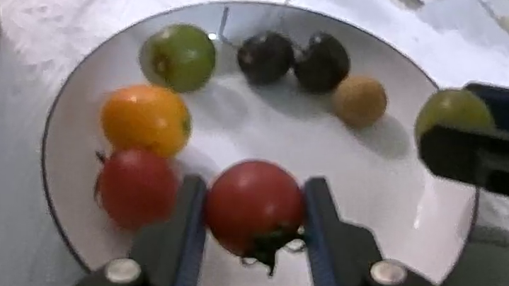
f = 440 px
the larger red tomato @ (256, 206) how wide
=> about 26 millimetres
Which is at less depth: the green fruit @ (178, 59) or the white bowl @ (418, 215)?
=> the white bowl
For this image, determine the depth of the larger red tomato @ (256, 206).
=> about 107 millimetres
